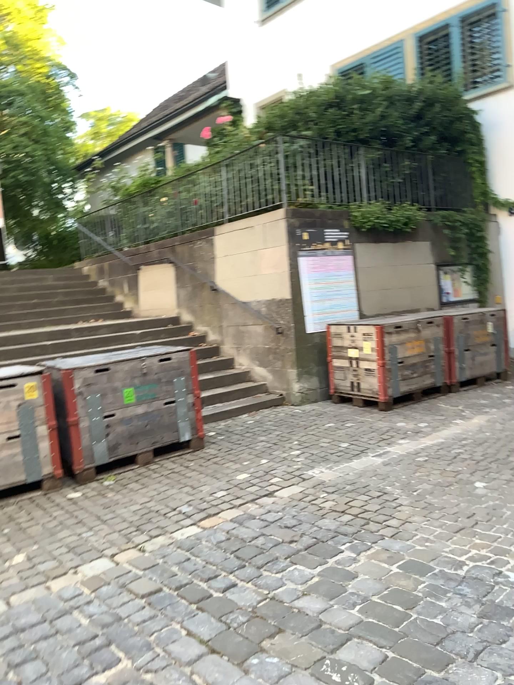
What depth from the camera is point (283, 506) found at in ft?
12.2

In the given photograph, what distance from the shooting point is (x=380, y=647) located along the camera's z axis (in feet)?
6.91

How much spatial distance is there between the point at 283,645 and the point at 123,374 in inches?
121

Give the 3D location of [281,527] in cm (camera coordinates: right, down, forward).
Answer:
(15, 114, 338)

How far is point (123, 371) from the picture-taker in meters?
4.88

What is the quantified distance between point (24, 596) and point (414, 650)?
1.97 m

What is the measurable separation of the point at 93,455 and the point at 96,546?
138 centimetres

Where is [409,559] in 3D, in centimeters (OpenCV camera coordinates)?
(75, 109, 276)

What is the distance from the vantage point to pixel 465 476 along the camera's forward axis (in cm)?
385

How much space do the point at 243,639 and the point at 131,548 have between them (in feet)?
4.14

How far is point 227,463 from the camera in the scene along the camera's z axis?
190 inches

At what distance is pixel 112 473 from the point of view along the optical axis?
15.7ft

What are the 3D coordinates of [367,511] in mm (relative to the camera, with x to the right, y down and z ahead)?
(676, 1073, 3471)

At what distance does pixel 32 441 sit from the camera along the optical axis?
441cm

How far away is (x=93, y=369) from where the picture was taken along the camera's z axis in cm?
477

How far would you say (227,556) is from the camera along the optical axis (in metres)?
3.06

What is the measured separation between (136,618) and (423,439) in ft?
10.1
